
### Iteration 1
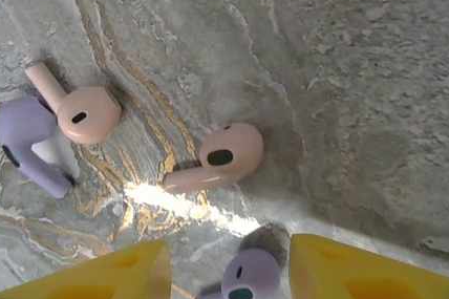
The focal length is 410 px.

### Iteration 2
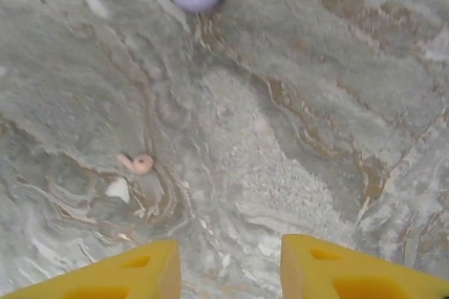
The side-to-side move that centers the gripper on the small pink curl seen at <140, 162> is 68 millimeters to the left.
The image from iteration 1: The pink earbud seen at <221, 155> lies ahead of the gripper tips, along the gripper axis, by 10 millimeters.
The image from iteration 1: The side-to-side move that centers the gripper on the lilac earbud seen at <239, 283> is 3 millimeters to the right.
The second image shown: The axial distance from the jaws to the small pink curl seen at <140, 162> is 208 millimeters.
